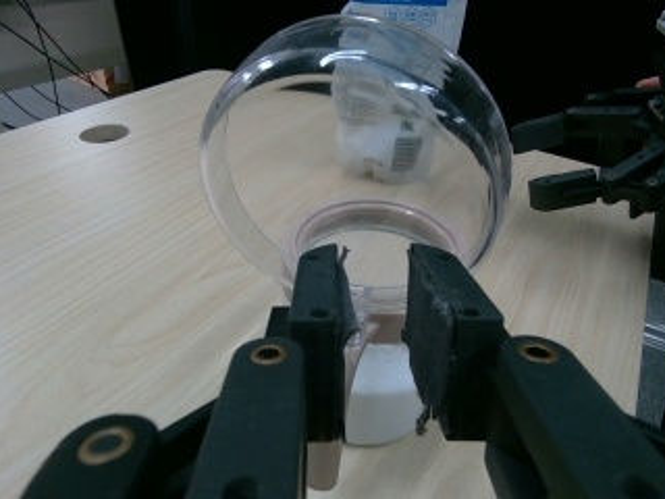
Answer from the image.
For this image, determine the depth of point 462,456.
I'd estimate 20.9 centimeters.

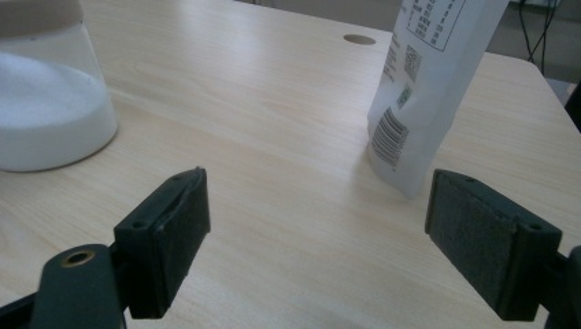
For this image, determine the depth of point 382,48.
I'd estimate 41.9 centimeters.

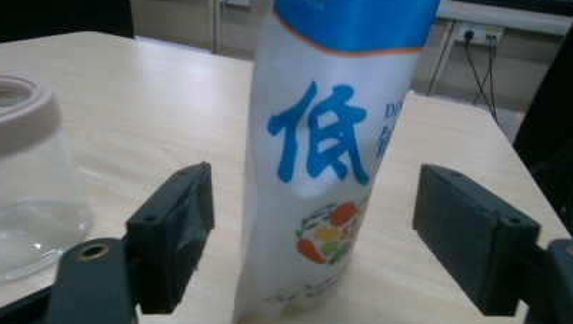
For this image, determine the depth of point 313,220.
I'd estimate 12.5 centimeters.

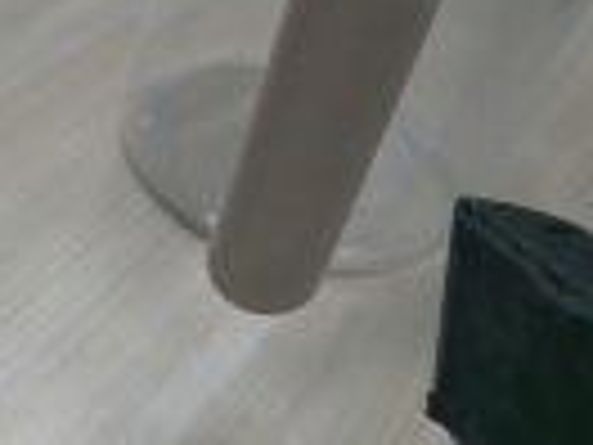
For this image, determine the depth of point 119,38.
I'd estimate 24.0 centimeters.

